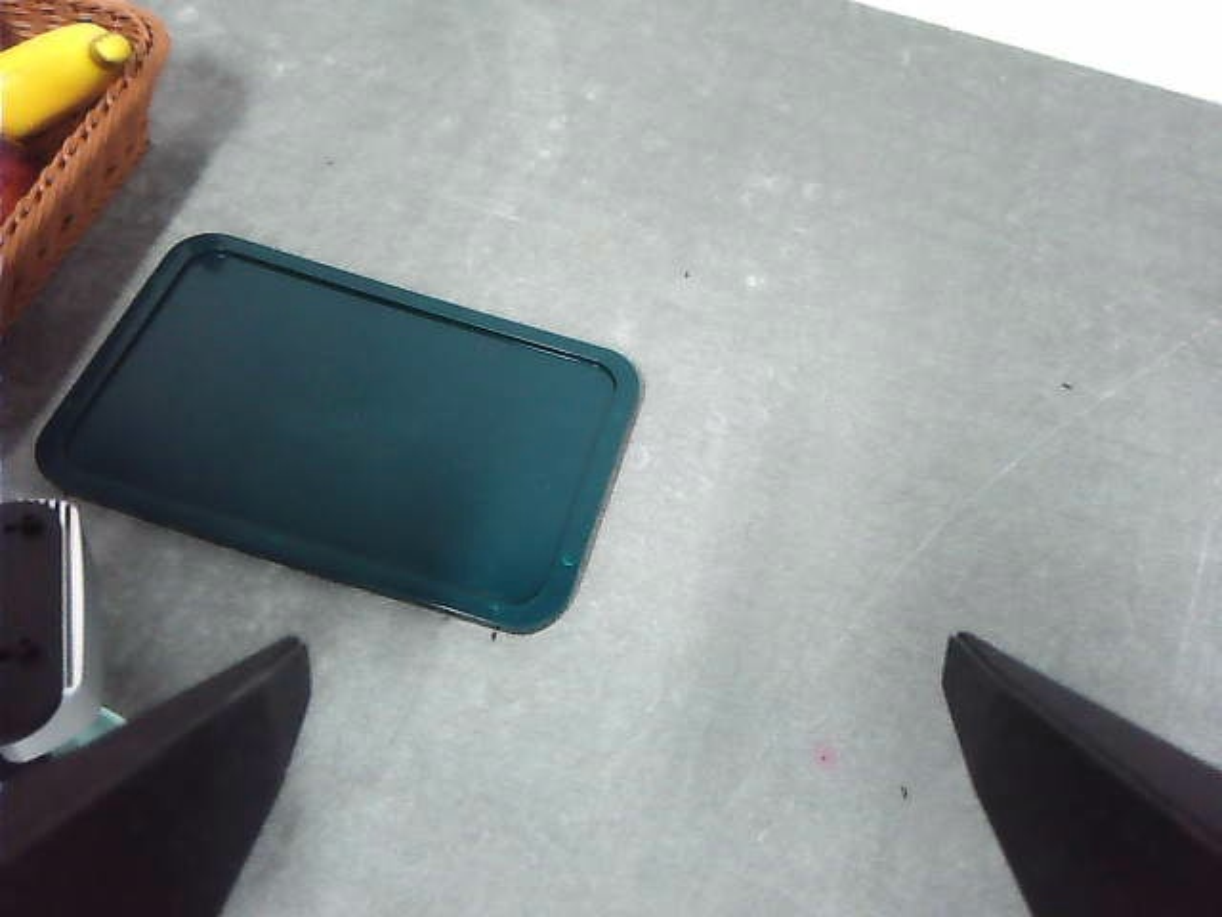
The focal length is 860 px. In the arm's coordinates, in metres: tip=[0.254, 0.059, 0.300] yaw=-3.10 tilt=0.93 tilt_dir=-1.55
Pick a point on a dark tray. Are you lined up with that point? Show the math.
Dark tray: pixel (308, 415)
Spot straight below the gripper: (600, 882)
Offset right in the picture ≈ -0.153 m
Offset up in the picture ≈ 0.210 m
Picture right, in the arm's axes = (cos(yaw), sin(yaw)) = (cos(-3.10), sin(-3.10)) = (-0.999, -0.042)
Picture up, in the arm's axes = (-sin(yaw), cos(yaw)) = (0.042, -0.999)
Move = offset right * picture right + offset up * picture up = -0.153 * (-0.999, -0.042) + 0.210 * (0.042, -0.999) = (0.162, -0.203) m
Goal = tip + move = (0.254, 0.059) + (0.162, -0.203) = (0.416, -0.144) m
Length of the move = sqrt(0.162^2 + (-0.203)^2) = 0.260 m
Lined up (within 0.02 m)? 0.260 >= 0.02, so no
